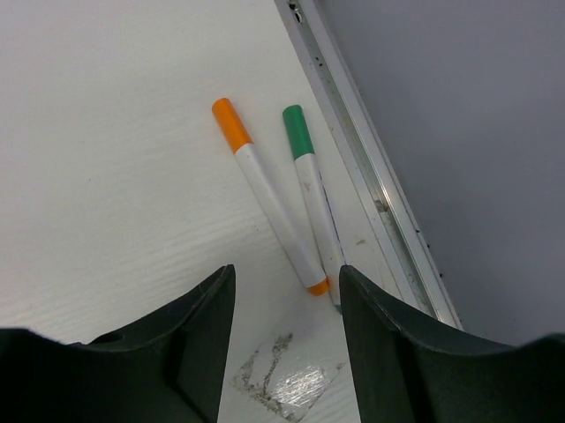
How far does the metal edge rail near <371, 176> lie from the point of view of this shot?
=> 0.237 m
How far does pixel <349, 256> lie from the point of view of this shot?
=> 0.205 m
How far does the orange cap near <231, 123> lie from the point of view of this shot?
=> 0.196 m
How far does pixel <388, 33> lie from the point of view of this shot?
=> 0.205 m
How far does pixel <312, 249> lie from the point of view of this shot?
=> 0.200 m
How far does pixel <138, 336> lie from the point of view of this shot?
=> 0.075 m
